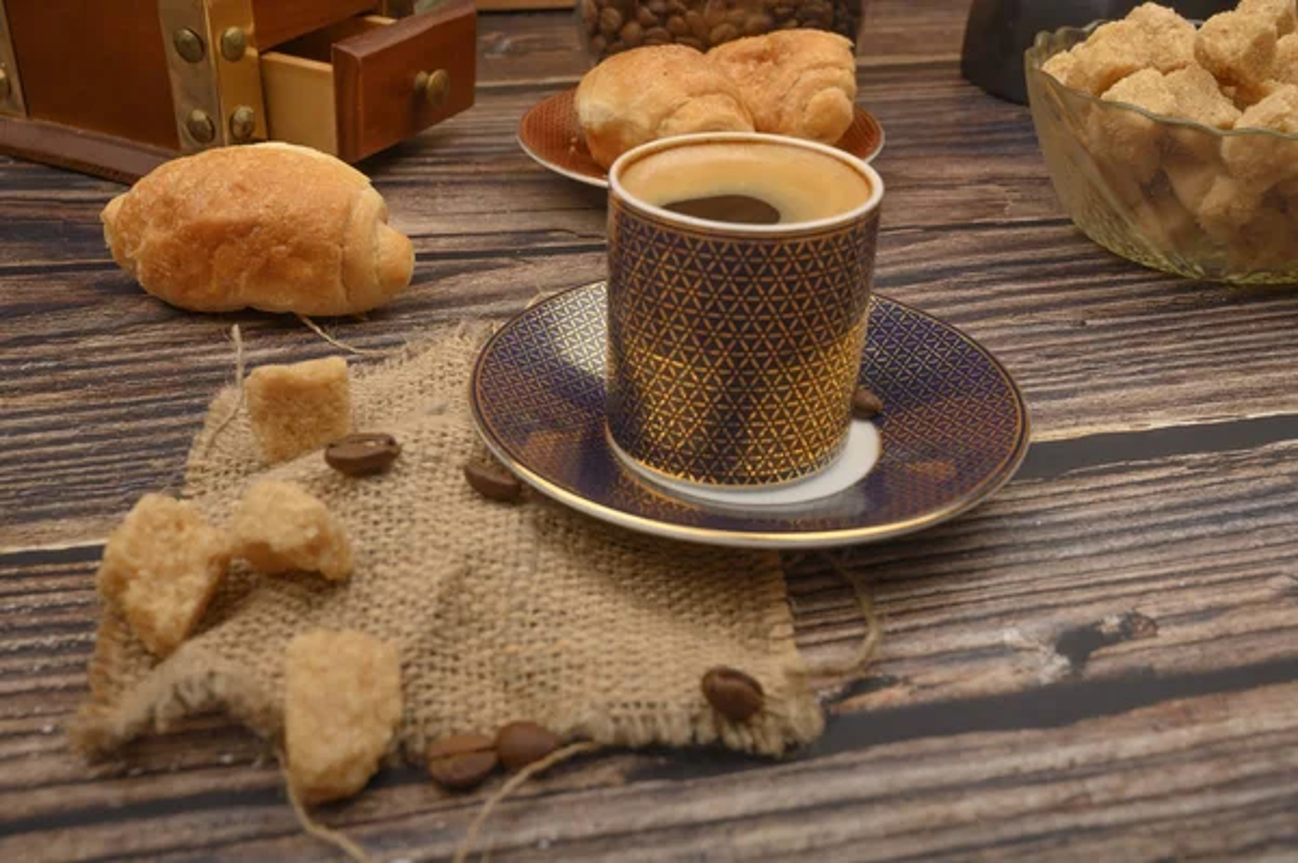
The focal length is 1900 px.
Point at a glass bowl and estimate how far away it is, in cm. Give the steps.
Position in the image: (1167, 180)
Opposite edges: (1028, 102), (1296, 254)
Apparent size = sqrt((1296 - 1028)^2 + (254 - 102)^2) = 308 px
Physical size: about 8.6 cm
Depth = focal length * physical size / apparent size = 1900 * 8.6 / 308 = 53.1 cm
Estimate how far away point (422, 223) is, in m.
0.574
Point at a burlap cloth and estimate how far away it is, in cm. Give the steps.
Position in the image: (468, 600)
Opposite edges: (104, 613), (792, 639)
Apparent size = sqrt((792 - 104)^2 + (639 - 613)^2) = 688 px
Physical size: about 13.7 cm
Depth = focal length * physical size / apparent size = 1900 * 13.7 / 688 = 37.8 cm
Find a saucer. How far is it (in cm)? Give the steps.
Position in the image: (894, 496)
Opposite edges: (474, 418), (1024, 448)
Apparent size = sqrt((1024 - 474)^2 + (448 - 418)^2) = 551 px
Physical size: about 12.1 cm
Depth = focal length * physical size / apparent size = 1900 * 12.1 / 551 = 41.7 cm
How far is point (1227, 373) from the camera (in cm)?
49.8
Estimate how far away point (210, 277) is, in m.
0.494
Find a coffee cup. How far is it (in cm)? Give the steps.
Position in the image: (738, 306)
Opposite edges: (717, 483), (756, 137)
Apparent size = sqrt((756 - 717)^2 + (483 - 137)^2) = 348 px
Physical size: about 7.3 cm
Depth = focal length * physical size / apparent size = 1900 * 7.3 / 348 = 39.9 cm
